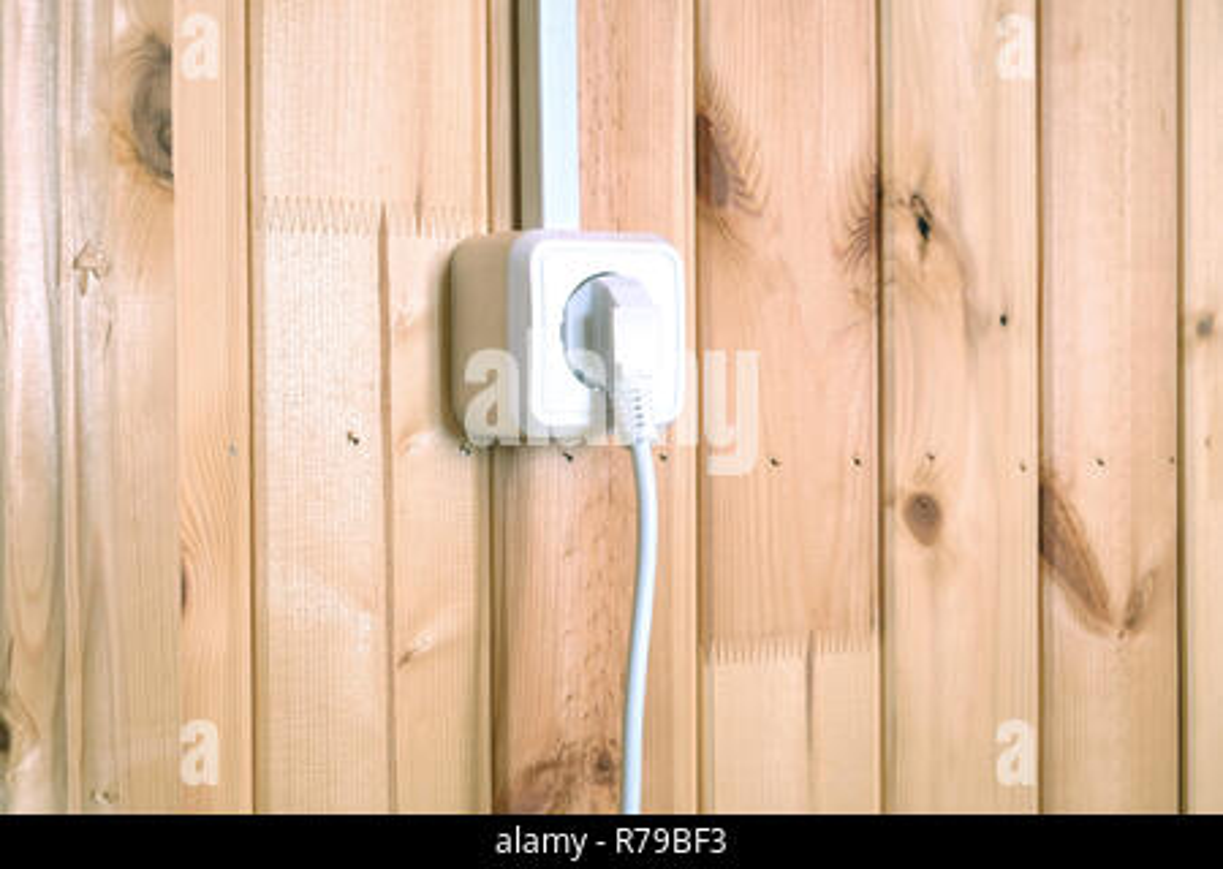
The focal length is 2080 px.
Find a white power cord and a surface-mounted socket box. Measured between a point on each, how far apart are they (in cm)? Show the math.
White power cord: at (631, 405), depth ≈ 74.3 cm
Surface-mounted socket box: at (531, 332), depth ≈ 73.7 cm
Difference in the image plane ≈ 4.4 cm
Depth difference = 74.3 - 73.7 = 0.6 cm
Total distance = sqrt(difference in the image plane^2 + depth difference^2) = sqrt(4.4^2 + 0.6^2) = 4.4 cm
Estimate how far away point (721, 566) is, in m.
0.822
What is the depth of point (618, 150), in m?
0.802
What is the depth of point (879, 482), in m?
0.850
